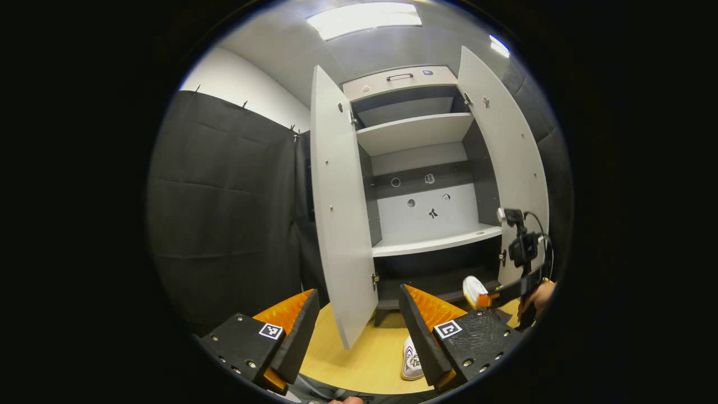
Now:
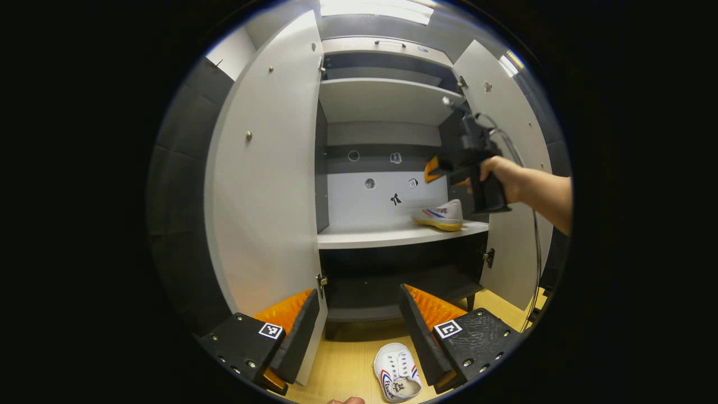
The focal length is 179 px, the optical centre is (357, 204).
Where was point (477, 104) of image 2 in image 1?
[482, 121]
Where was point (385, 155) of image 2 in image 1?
[420, 177]
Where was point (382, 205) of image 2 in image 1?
[422, 219]
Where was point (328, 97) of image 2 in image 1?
[365, 140]
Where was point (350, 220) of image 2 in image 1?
[398, 233]
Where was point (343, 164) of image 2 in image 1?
[388, 190]
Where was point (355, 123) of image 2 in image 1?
[392, 153]
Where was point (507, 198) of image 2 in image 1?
moved
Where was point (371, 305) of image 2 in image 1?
hidden
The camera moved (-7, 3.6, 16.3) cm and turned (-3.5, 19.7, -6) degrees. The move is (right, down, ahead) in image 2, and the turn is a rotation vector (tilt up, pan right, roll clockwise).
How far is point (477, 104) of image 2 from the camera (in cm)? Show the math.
Same point in image 1: (482, 121)
Lens distortion: too large to triangulate
Estimated depth ~ 34.2 cm
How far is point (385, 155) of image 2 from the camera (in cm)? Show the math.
Same point in image 1: (420, 177)
Lens distortion: too large to triangulate
Estimated depth ~ 58.6 cm
